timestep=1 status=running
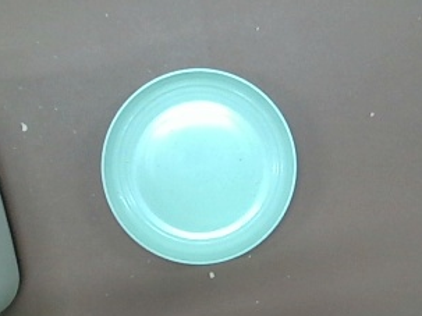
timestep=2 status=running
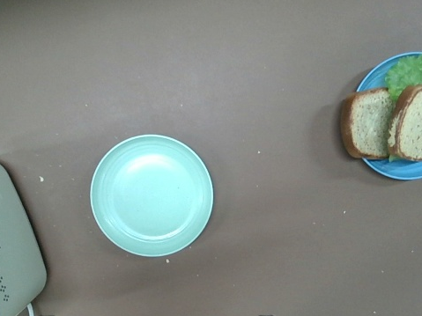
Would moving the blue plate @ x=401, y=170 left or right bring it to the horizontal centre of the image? left
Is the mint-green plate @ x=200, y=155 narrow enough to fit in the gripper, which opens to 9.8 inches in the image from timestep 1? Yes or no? yes
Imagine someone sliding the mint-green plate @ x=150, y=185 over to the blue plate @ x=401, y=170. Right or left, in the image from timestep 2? right
